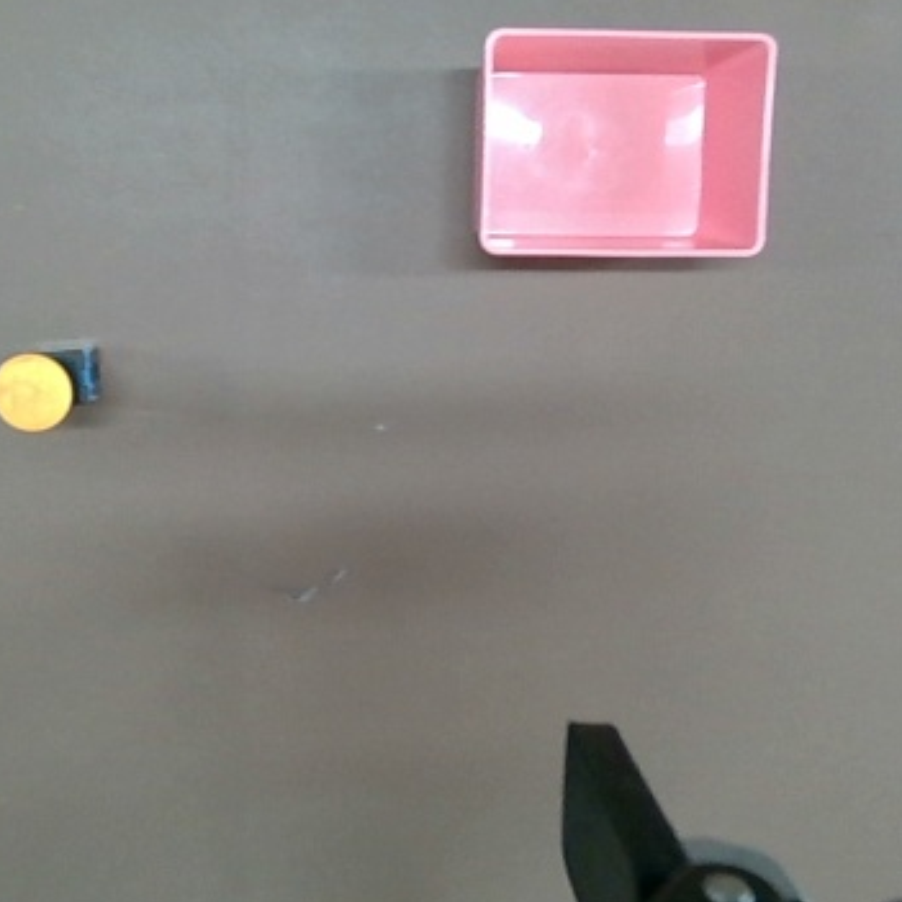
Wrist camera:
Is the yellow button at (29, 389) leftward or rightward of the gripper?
left
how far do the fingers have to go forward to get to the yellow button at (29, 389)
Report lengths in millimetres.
327 mm
